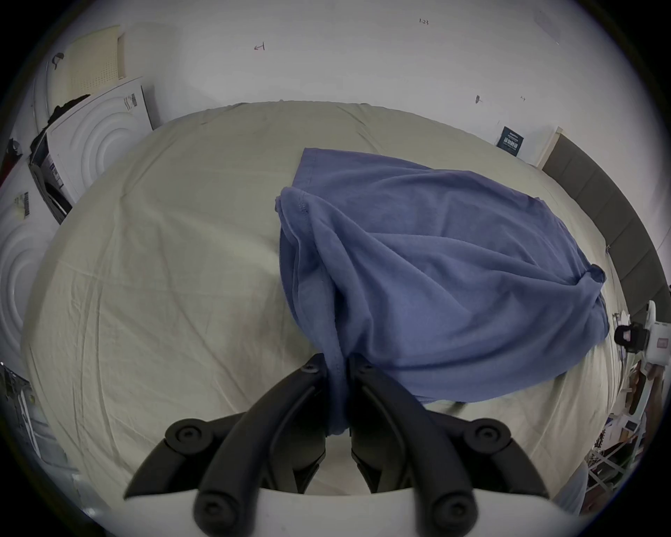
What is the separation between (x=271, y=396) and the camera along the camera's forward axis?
65 mm

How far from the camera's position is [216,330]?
4.69 inches

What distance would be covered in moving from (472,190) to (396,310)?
245 millimetres

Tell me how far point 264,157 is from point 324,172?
10.3 centimetres

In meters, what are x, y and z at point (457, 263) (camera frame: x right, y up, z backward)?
(0.116, 0.005, -0.166)

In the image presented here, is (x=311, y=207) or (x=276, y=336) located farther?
(x=311, y=207)

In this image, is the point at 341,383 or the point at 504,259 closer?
the point at 341,383

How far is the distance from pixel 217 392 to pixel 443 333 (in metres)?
0.165

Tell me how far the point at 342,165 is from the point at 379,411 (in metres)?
0.253

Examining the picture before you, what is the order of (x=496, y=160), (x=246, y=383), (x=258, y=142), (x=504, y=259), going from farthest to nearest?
(x=496, y=160)
(x=258, y=142)
(x=504, y=259)
(x=246, y=383)

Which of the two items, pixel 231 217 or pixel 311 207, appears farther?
pixel 231 217

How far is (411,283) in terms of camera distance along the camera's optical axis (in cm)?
14.4

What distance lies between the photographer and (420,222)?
19.2 centimetres

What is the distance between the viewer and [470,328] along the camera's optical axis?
0.136 meters

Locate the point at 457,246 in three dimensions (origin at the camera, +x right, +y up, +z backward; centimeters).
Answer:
(12.0, 2.2, -17.1)

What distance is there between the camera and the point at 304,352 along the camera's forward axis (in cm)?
11.8

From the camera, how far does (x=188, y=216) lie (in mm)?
174

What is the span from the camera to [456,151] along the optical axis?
0.363m

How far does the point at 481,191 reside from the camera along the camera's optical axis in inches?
9.50

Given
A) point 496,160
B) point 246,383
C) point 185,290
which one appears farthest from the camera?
point 496,160

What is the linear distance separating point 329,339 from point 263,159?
0.255 metres

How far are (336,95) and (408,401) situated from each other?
0.958 meters

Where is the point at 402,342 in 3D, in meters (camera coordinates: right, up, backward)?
(0.046, -0.050, -0.126)
